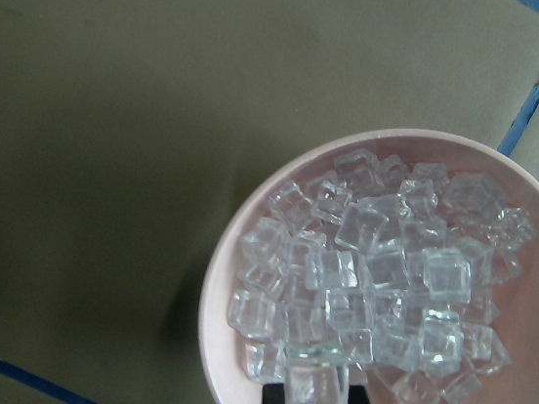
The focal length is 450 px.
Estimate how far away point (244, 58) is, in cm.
30.6
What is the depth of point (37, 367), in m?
0.330
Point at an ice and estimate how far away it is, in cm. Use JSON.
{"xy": [251, 310], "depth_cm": 27.8}
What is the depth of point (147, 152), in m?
0.312
